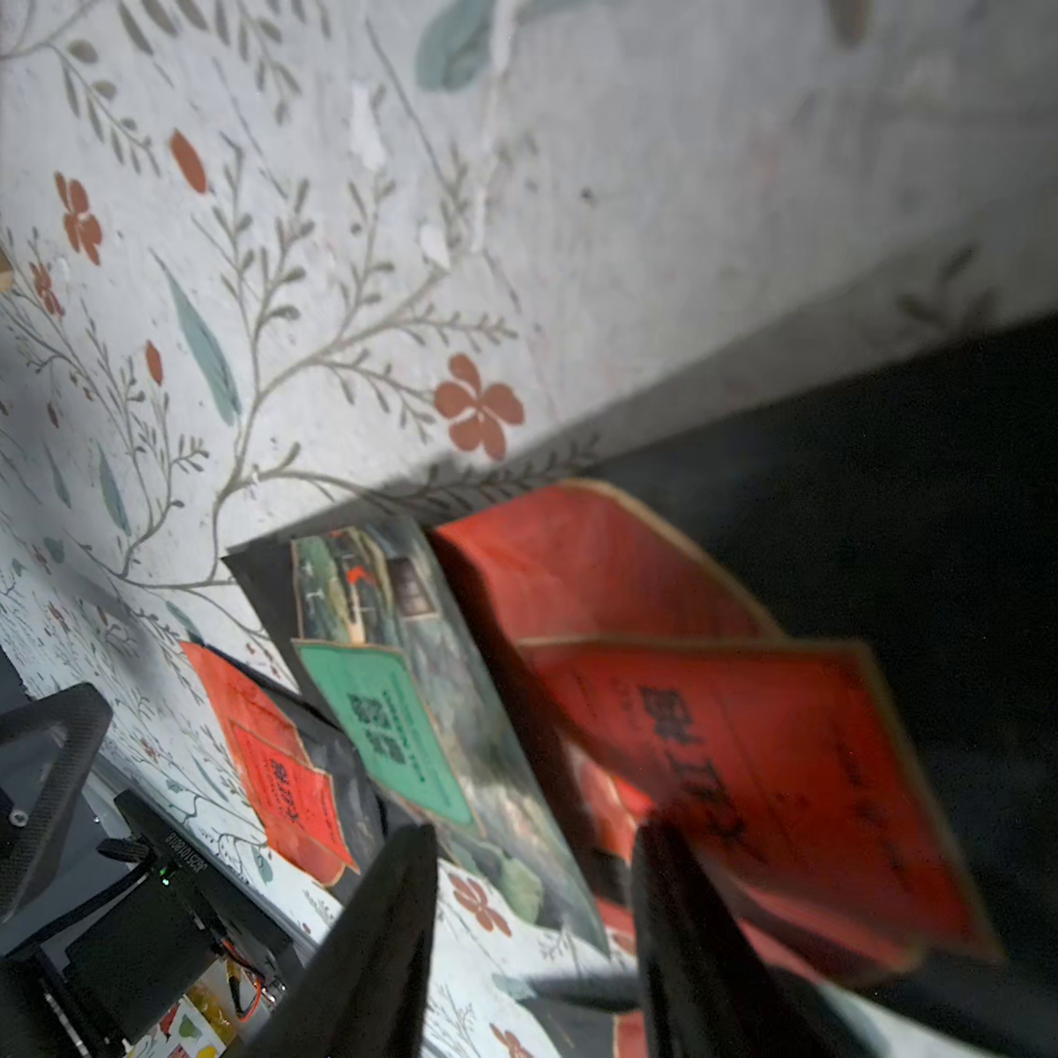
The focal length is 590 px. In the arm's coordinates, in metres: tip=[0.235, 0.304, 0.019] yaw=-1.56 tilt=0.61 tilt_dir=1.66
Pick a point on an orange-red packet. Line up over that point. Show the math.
Orange-red packet: pixel (726, 733)
Going straight down, the gripper lands at: (566, 823)
Error right in the picture ≈ 0.021 m
Error up in the picture ≈ 0.030 m
Picture right, in the arm's axes = (cos(yaw), sin(yaw)) = (cos(-1.56), sin(-1.56)) = (0.011, -1.000)
Picture up, in the arm's axes = (-sin(yaw), cos(yaw)) = (1.000, 0.011)
Move = error right × picture right + error up × picture up = 0.021 × (0.011, -1.000) + 0.030 × (1.000, 0.011) = (0.030, -0.021) m
Target = tip + move = (0.235, 0.304) + (0.030, -0.021) = (0.265, 0.283) m
Length of the move = √(0.030² + (-0.021)²) = 0.037 m
Lined up already (within 0.02 m)? 0.037 ≥ 0.02, so no
